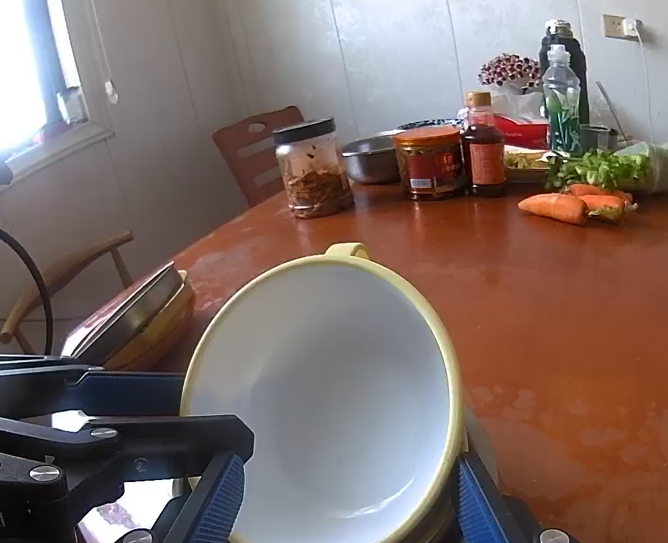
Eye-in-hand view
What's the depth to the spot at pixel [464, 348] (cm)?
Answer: Approximately 27.7 centimetres.
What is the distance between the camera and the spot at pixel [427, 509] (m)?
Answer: It's roughly 0.099 metres from the lens.
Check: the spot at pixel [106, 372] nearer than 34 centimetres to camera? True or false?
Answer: true
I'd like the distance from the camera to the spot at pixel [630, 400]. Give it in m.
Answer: The camera is 0.196 metres from the spot at pixel [630, 400].
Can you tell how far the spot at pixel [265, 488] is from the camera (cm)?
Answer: Approximately 14.0 centimetres.
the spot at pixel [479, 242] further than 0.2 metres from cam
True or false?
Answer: true
